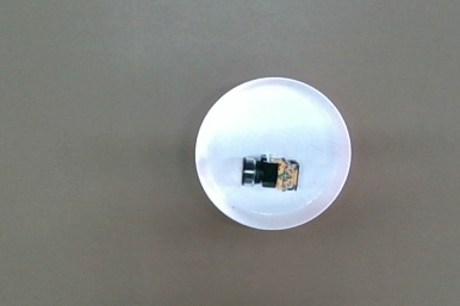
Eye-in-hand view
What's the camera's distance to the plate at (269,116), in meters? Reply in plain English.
The plate at (269,116) lies at roughly 0.55 meters from the camera.
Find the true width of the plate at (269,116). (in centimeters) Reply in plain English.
From the image, the width of the plate at (269,116) is estimated at 19 centimeters.
